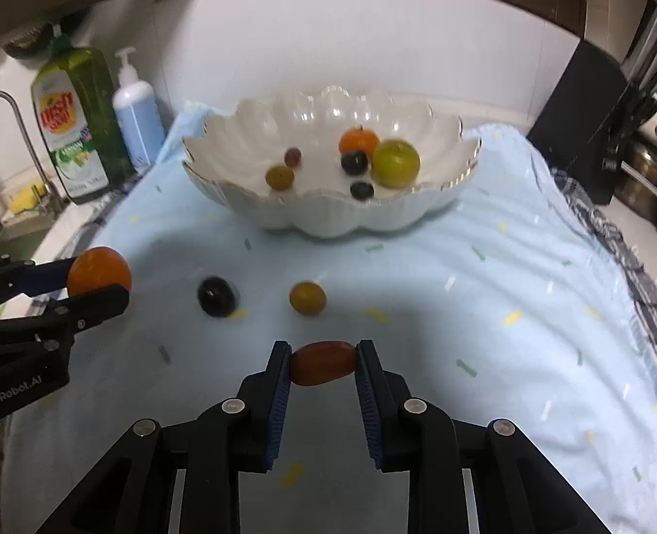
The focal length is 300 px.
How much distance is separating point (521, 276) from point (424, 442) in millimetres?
208

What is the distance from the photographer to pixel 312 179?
30.3 cm

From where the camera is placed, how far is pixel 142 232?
0.26m

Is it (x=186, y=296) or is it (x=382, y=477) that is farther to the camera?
(x=186, y=296)

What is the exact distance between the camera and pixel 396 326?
0.19 metres

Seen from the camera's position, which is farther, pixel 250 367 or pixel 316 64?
pixel 316 64

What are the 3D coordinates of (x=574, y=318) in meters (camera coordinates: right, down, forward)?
(0.198, 0.041, 0.179)

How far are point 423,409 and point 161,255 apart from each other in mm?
239

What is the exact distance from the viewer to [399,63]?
0.35 metres

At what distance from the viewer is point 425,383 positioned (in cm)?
16.0

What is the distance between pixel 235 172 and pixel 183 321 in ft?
0.56

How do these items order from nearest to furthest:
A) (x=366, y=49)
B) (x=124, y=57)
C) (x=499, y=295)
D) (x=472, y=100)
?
(x=499, y=295)
(x=124, y=57)
(x=366, y=49)
(x=472, y=100)

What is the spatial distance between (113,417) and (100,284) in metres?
0.09

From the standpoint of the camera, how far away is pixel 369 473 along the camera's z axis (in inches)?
4.97

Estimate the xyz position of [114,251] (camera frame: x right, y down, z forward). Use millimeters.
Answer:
(-131, -9, 150)

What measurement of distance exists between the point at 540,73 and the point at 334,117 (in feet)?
1.26

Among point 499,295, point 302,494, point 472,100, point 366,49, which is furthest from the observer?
point 472,100

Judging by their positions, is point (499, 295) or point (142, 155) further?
point (142, 155)

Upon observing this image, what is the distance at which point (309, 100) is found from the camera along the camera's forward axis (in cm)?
36.1

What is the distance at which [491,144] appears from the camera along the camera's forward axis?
0.37 m

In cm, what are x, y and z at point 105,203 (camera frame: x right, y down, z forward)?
(-28.5, -8.2, 30.2)

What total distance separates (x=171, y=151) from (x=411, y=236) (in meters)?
0.34

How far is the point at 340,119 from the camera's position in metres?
0.36
